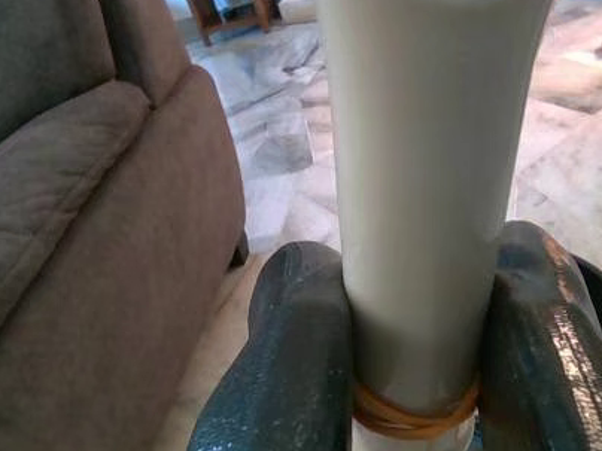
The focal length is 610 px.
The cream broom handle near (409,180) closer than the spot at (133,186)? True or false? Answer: True.
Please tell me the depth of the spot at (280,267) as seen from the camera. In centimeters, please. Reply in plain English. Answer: Seen from the camera, the spot at (280,267) lies at a depth of 11.1 centimeters.
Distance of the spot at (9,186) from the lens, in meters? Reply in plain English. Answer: The z-distance from the camera to the spot at (9,186) is 0.859 meters.
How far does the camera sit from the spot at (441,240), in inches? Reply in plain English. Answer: The spot at (441,240) sits 2.7 inches from the camera.
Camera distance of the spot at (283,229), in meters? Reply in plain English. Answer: The spot at (283,229) has a depth from the camera of 1.576 meters.
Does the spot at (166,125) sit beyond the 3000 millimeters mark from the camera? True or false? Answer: False.
